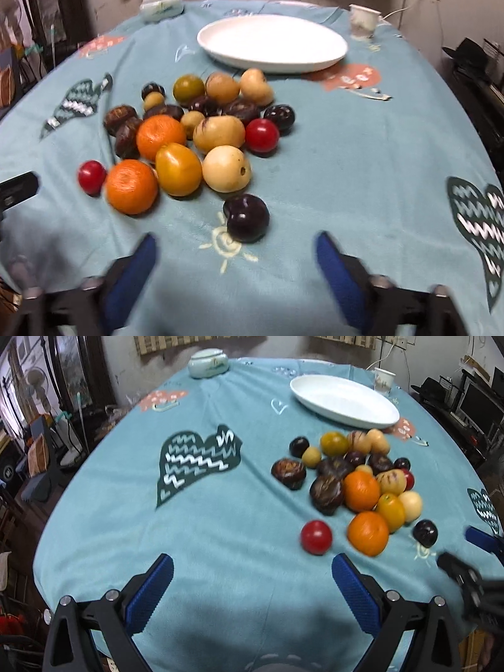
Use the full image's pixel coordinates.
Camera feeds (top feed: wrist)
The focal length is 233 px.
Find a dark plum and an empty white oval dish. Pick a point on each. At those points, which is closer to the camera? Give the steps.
Dark plum: pixel (246, 217), depth ≈ 15.3 cm
Empty white oval dish: pixel (271, 43), depth ≈ 37.4 cm
Compare the depths: 15.3 < 37.4
Answer: dark plum
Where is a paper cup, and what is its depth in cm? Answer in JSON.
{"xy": [363, 20], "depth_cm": 37.0}
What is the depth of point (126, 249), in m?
0.156
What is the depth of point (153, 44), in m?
0.419
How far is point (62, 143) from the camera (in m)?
0.243
